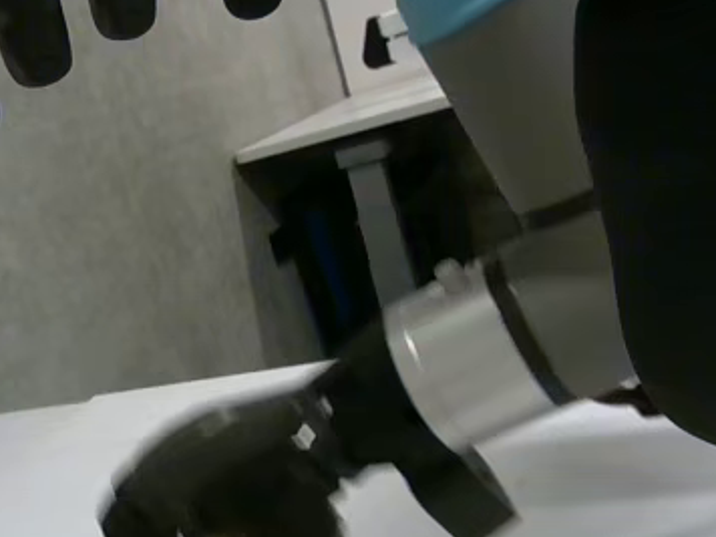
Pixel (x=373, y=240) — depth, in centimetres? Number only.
175.4
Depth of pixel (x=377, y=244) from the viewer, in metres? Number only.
1.753
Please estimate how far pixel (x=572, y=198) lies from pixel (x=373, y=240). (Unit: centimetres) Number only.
145.9
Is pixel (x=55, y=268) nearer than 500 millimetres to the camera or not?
No.
